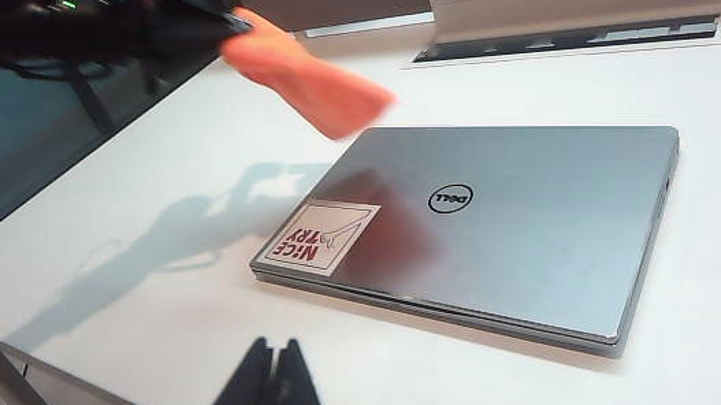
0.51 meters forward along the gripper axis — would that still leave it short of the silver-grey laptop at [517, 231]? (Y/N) N
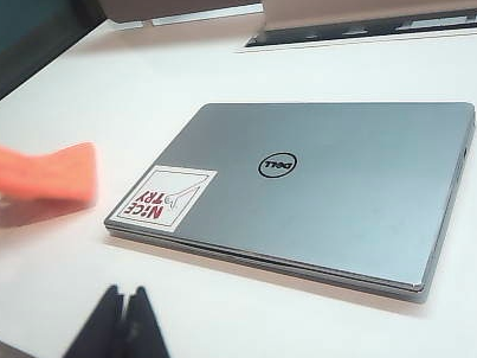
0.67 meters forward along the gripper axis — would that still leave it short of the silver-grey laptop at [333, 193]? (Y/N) N
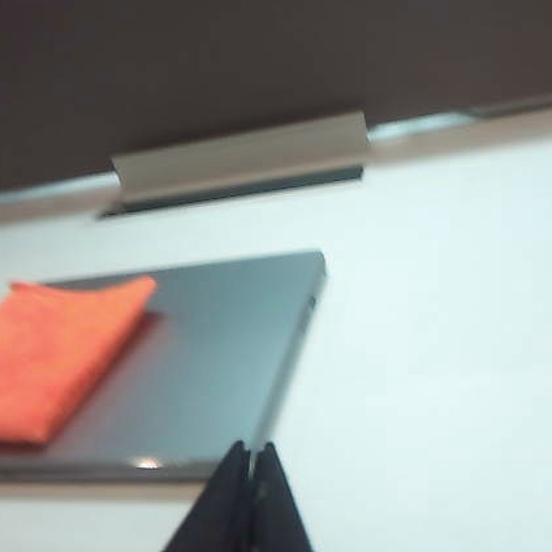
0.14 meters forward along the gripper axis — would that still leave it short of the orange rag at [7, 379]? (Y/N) Y
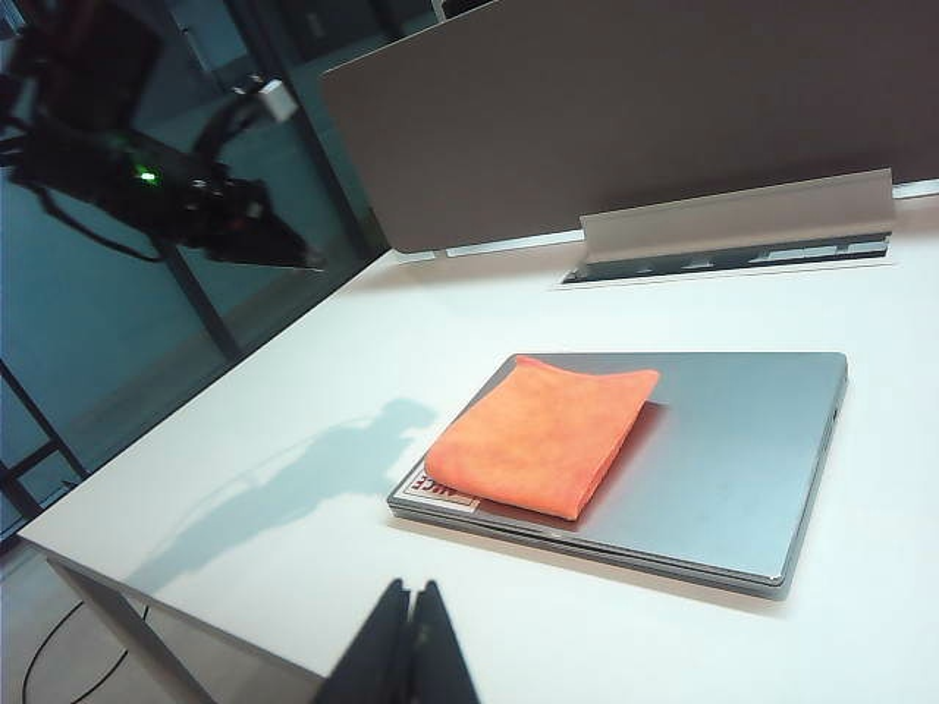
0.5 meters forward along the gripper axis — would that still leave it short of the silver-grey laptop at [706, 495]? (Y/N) N
